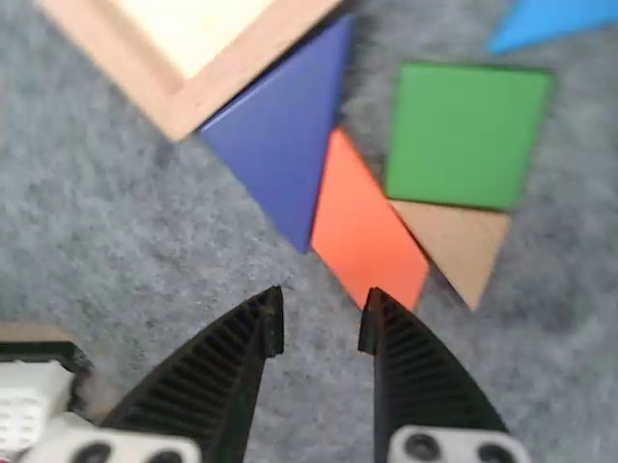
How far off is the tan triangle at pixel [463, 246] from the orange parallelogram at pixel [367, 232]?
2.9 cm
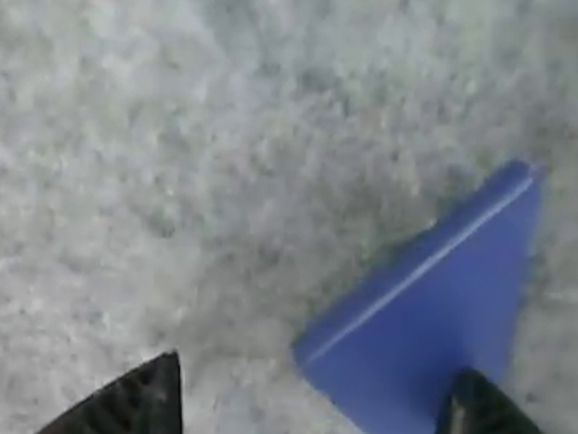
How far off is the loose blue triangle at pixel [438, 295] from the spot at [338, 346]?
1.7 cm
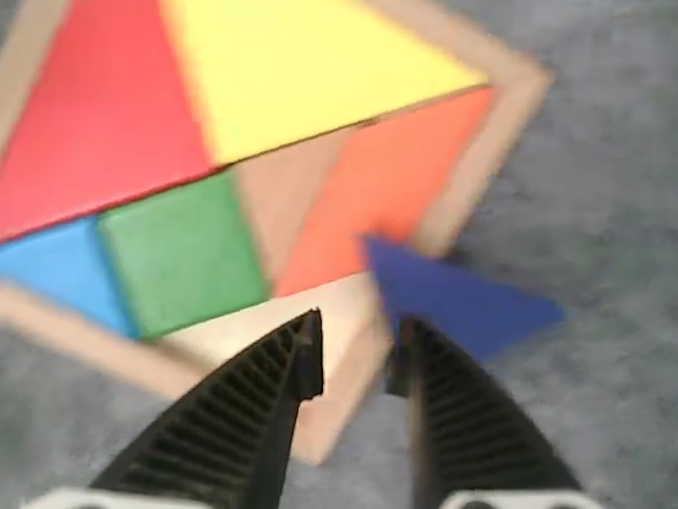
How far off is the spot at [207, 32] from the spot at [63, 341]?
9.0 cm
